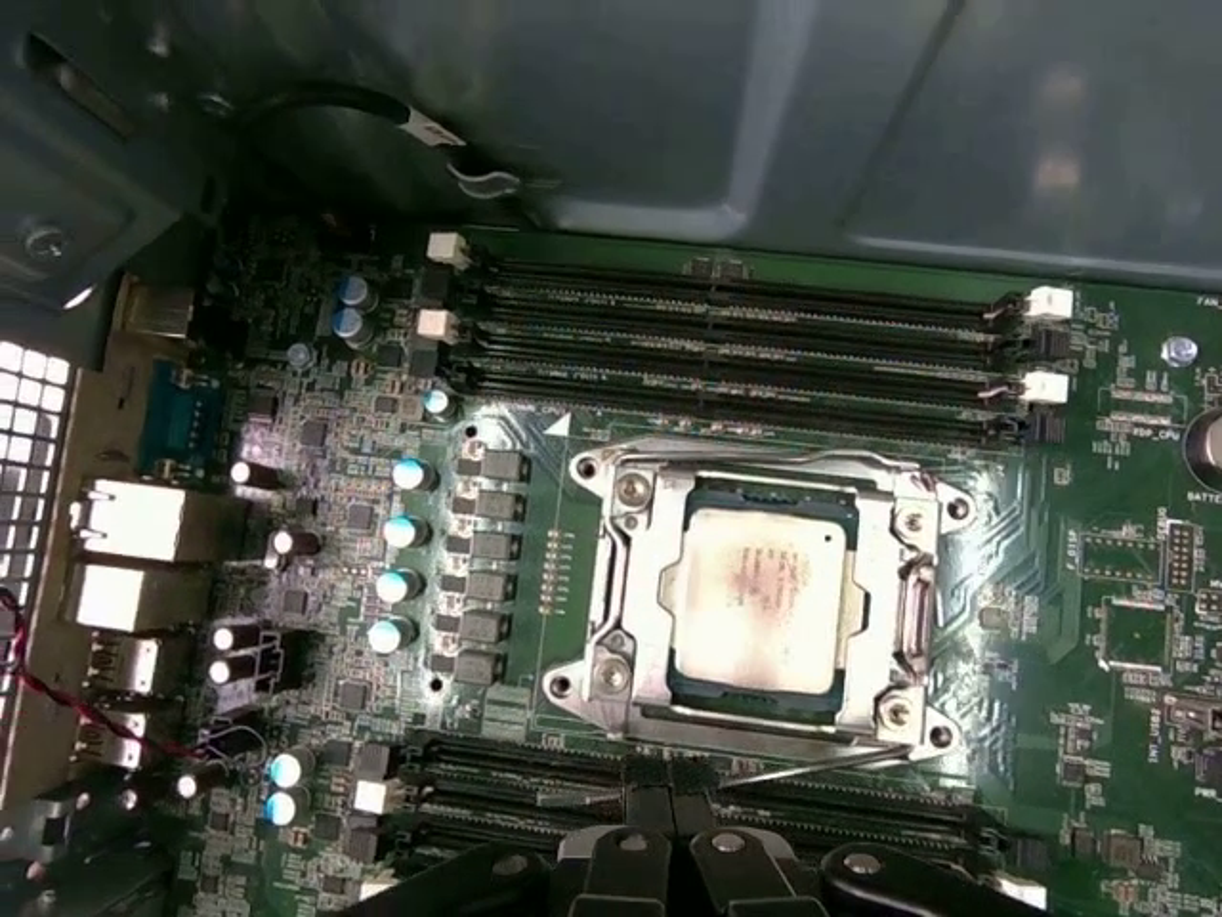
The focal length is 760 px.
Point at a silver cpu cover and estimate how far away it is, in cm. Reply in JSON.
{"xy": [638, 574], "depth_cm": 18.8}
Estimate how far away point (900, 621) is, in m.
0.182
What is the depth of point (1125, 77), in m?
0.122
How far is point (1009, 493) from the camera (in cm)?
18.9
